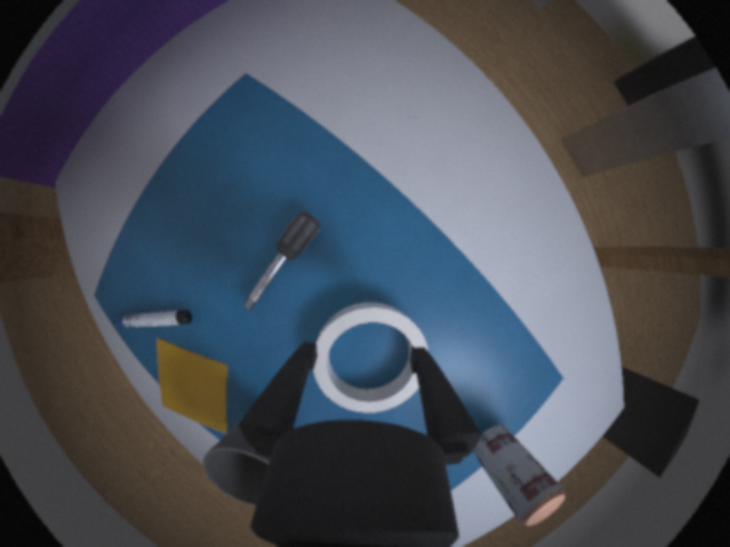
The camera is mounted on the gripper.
The can at (x=518, y=476) and the spot at pixel (x=220, y=298): distance in cm? Best guess: 34.0 centimeters.
Along the viewing direction, how far away is the cup at (x=235, y=467) in cm? It's roughly 17.3 centimeters from the lens.
Need the farther of the marker at (x=156, y=319) and the can at (x=518, y=476) from the camera. It would be the marker.
the depth at the tile at (x=193, y=385) in cm? About 21.4 centimeters.
How far does the camera sit from the spot at pixel (x=177, y=285) in cm? Close to 20.9 centimeters.
